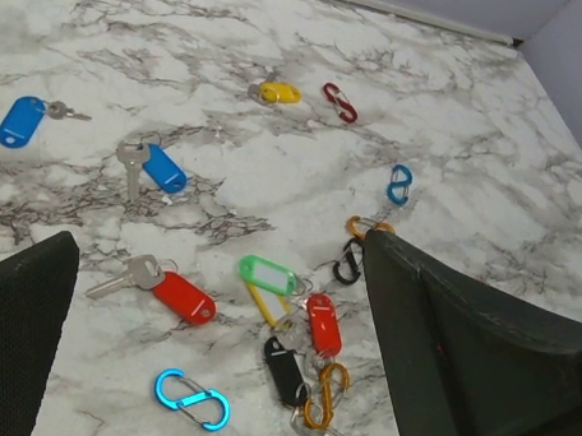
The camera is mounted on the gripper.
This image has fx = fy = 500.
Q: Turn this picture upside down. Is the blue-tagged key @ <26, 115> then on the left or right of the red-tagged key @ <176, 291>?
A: right
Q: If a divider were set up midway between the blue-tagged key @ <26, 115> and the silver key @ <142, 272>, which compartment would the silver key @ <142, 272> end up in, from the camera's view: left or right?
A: right
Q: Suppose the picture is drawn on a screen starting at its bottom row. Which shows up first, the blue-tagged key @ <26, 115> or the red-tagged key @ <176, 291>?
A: the red-tagged key
